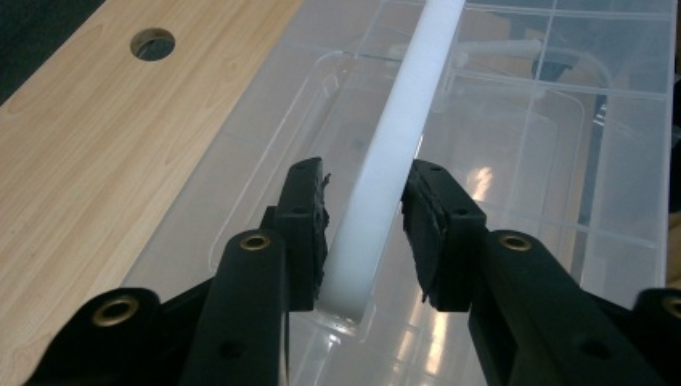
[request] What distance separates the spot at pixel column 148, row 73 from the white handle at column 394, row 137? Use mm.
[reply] 380 mm or so.
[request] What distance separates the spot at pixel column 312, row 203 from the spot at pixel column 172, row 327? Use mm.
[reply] 40 mm or so.
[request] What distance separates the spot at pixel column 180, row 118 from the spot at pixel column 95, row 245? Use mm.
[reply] 148 mm or so.
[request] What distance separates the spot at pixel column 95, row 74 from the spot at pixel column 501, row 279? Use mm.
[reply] 455 mm or so.
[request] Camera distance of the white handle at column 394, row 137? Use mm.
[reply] Close to 105 mm.
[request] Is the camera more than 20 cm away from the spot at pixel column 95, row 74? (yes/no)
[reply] yes
